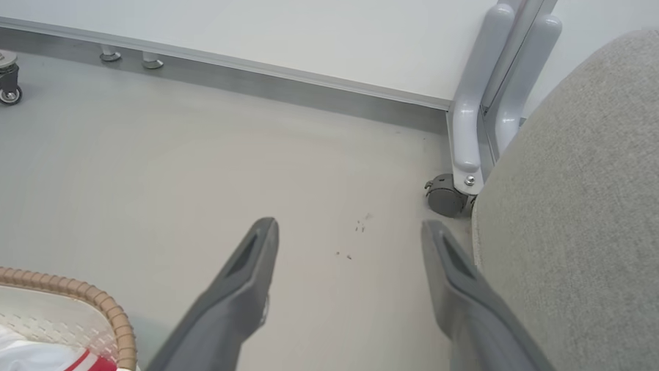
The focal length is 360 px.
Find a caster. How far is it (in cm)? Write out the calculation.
Pixel: (448, 201)
Endpoints: (433, 180), (457, 214)
Size in pixels = sqrt((457 - 433)^2 + (214 - 180)^2) = 42 px
Real size ≈ 6.0 cm
Distance from the camera = focal length * real size / size in pixels = 360 * 6.0 / 42 = 51.4 cm
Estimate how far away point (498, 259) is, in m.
0.29
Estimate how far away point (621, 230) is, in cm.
17.7
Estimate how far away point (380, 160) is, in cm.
59.2
